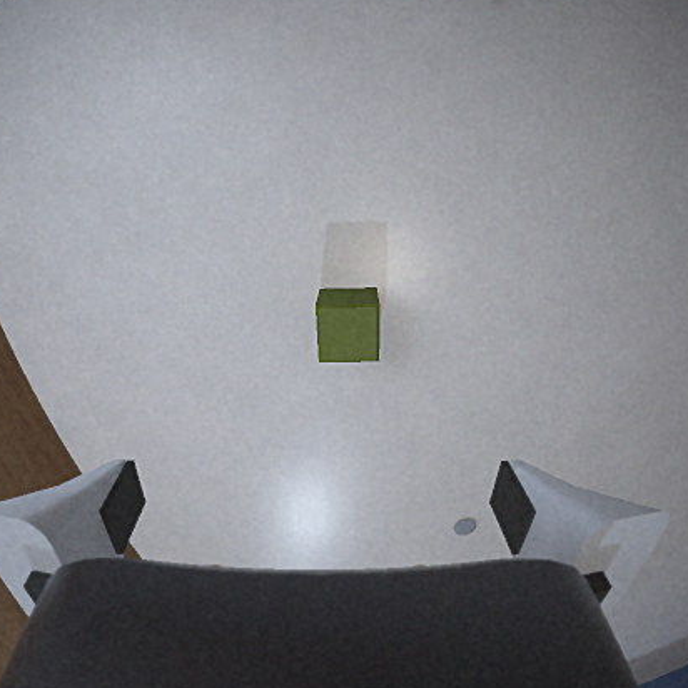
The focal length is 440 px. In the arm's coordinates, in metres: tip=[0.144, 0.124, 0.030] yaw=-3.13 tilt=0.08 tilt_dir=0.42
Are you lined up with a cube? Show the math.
Cube: at (348, 324)
Going straight down, the gripper lands at: (335, 331)
Error right in the picture ≈ 0.006 m
Error up in the picture ≈ 0.004 m
Picture right, in the arm's axes = (cos(yaw), sin(yaw)) = (cos(-3.13), sin(-3.13)) = (-1.000, -0.012)
Picture up, in the arm's axes = (-sin(yaw), cos(yaw)) = (0.012, -1.000)
Move = error right × picture right + error up × picture up = 0.006 × (-1.000, -0.012) + 0.004 × (0.012, -1.000) = (-0.006, -0.004) m
New position = tip + move = (0.144, 0.124) + (-0.006, -0.004) = (0.138, 0.120) m
Length of the move = √((-0.006)² + (-0.004)²) = 0.007 m
Lined up (within 0.02 m)? 0.007 < 0.02, so yes
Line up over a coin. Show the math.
Coin: at (465, 526)
Going straight down, the gripper lands at: (335, 331)
Error right in the picture ≈ 0.109 m
Error up in the picture ≈ -0.175 m
Picture right, in the arm's axes = (cos(yaw), sin(yaw)) = (cos(-3.13), sin(-3.13)) = (-1.000, -0.012)
Picture up, in the arm's axes = (-sin(yaw), cos(yaw)) = (0.012, -1.000)
Move = error right × picture right + error up × picture up = 0.109 × (-1.000, -0.012) + (-0.175) × (0.012, -1.000) = (-0.111, 0.174) m
New position = tip + move = (0.144, 0.124) + (-0.111, 0.174) = (0.033, 0.298) m
Length of the move = √((-0.111)² + 0.174²) = 0.206 m
Already lined up (within 0.02 m)? 0.206 ≥ 0.02, so no
